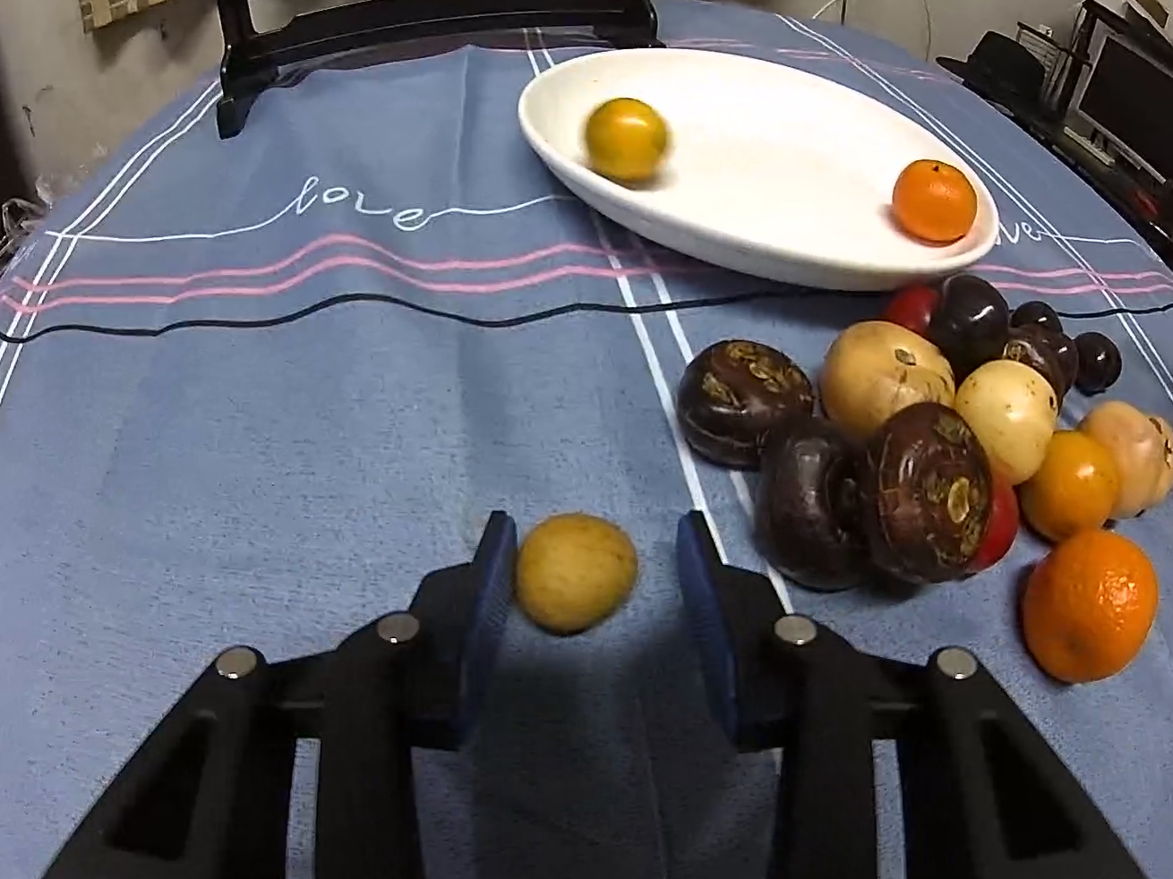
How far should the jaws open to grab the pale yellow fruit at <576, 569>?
Around 2.7 cm
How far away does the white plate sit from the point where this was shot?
Around 26.2 cm
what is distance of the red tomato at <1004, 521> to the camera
Around 11.8 cm
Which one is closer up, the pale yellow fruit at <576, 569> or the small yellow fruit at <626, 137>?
The pale yellow fruit
